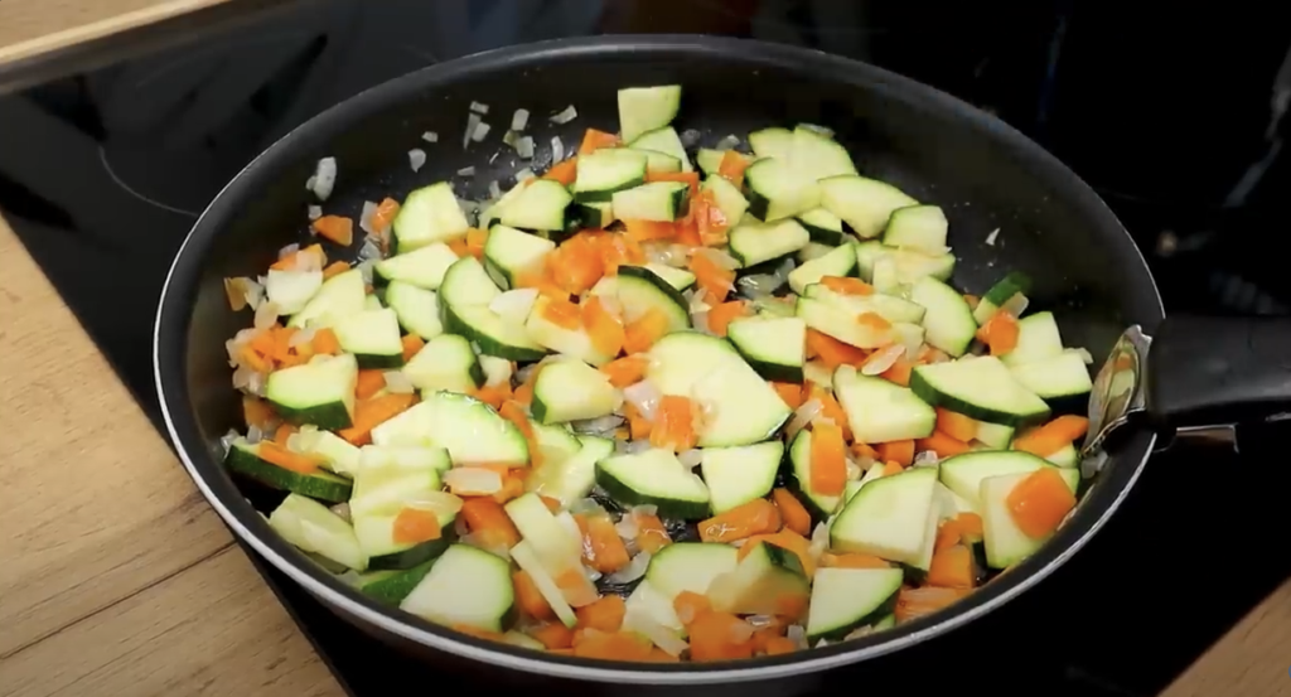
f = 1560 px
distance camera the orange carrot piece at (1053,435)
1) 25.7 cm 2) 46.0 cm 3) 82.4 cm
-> 2
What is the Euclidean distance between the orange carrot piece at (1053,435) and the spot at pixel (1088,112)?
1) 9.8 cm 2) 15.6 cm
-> 2
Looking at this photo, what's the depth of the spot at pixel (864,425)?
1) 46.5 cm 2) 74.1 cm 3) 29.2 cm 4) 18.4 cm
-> 1
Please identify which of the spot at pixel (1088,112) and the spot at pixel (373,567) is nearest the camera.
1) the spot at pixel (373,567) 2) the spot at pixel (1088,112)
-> 1
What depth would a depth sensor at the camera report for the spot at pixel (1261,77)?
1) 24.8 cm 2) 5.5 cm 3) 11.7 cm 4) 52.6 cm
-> 4
